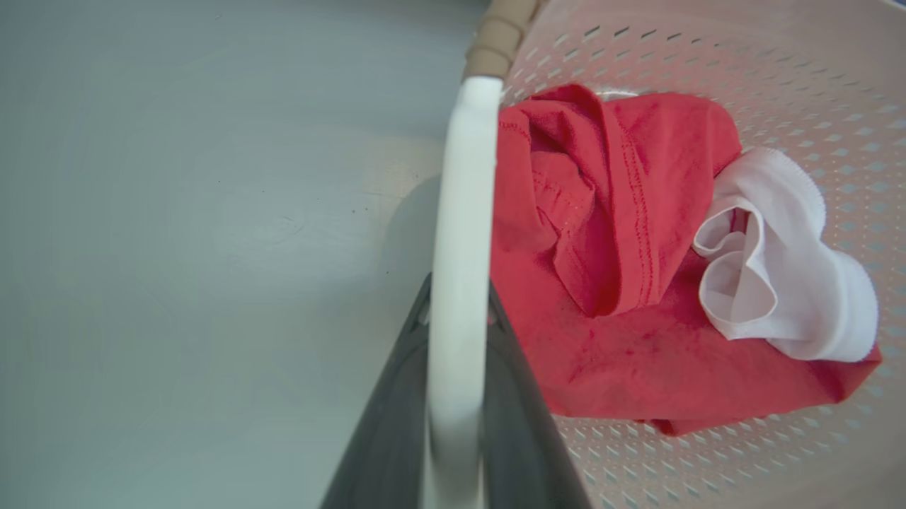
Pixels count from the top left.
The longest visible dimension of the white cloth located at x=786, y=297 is 0.107 metres.
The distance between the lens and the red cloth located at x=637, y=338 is 0.185 metres.
